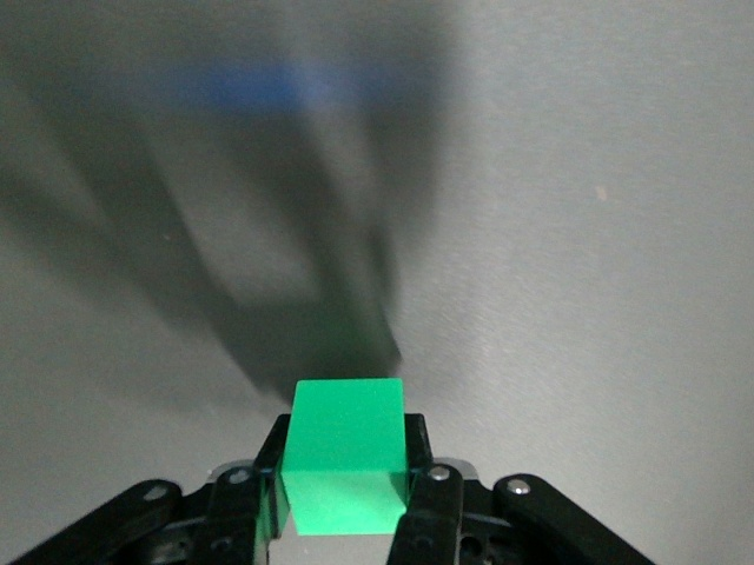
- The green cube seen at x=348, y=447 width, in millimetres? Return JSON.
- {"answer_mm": 35}
